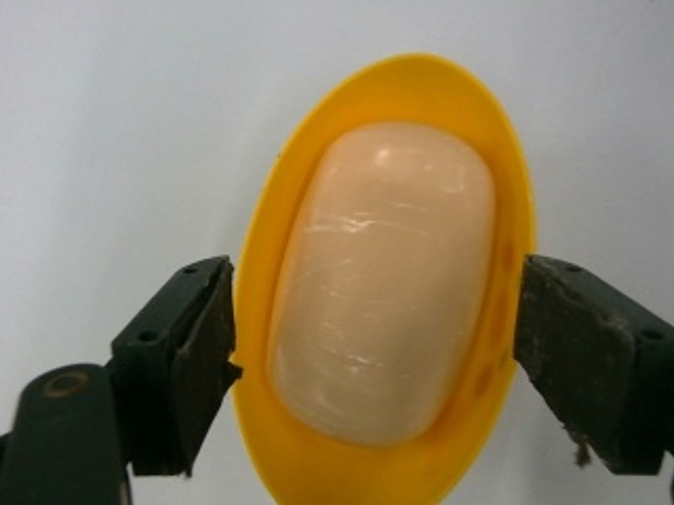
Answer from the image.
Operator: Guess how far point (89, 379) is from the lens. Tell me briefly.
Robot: Measured from the camera, point (89, 379) is 6.5 centimetres away.
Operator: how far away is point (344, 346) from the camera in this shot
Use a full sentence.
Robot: The distance between the camera and point (344, 346) comes out to 13.3 centimetres.
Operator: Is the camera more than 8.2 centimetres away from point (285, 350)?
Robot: Yes.
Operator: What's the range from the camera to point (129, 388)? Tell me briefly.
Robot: The depth at point (129, 388) is 6.7 centimetres.
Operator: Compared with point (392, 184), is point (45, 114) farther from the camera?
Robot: Yes.
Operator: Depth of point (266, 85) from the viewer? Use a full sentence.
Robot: From where the picture was taken, point (266, 85) is about 19.8 centimetres away.
